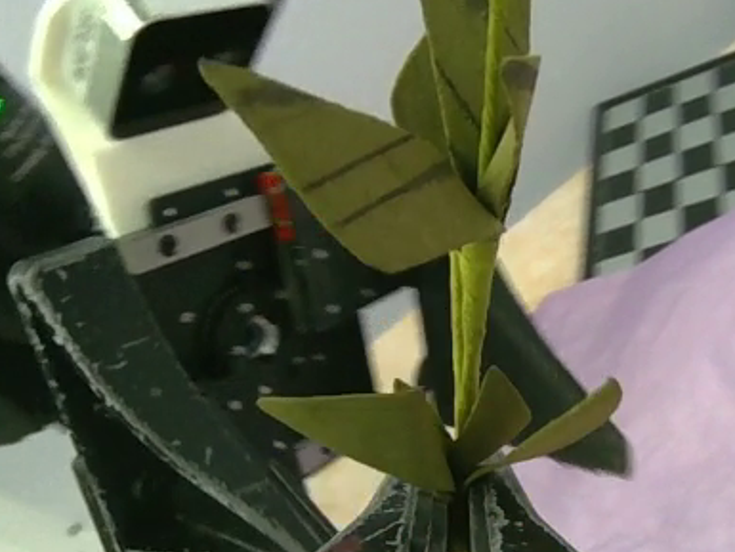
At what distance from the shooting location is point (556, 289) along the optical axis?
71.7 cm

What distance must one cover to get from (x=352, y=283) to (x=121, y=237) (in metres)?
0.068

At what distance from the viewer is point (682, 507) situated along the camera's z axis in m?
0.499

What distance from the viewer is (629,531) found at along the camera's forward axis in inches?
20.14

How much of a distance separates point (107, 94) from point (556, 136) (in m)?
0.695

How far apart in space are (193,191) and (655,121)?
62.3 centimetres

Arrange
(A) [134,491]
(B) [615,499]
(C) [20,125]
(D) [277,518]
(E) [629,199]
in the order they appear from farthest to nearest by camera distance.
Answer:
(E) [629,199], (B) [615,499], (C) [20,125], (A) [134,491], (D) [277,518]

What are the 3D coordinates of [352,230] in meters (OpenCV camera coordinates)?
(-0.002, -0.006, 0.108)

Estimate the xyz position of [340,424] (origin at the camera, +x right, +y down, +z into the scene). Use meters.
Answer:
(-0.003, 0.020, 0.113)

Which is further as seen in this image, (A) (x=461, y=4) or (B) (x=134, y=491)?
(B) (x=134, y=491)

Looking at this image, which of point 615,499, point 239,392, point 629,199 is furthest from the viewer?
point 629,199

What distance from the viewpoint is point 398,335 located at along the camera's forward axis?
801 millimetres

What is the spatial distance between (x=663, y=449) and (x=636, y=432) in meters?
0.024

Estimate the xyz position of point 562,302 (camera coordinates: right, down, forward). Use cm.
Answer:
(16.1, 2.2, 66.6)

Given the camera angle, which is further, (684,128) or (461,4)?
(684,128)

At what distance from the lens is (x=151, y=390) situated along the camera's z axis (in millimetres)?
191

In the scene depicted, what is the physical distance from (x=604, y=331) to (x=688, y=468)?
137 mm

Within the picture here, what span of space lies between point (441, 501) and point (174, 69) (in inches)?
5.65

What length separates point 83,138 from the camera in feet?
0.738

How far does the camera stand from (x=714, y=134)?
69.5 centimetres

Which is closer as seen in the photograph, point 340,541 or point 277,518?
point 340,541

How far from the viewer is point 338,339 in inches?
10.55

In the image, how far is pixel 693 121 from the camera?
72.3 centimetres
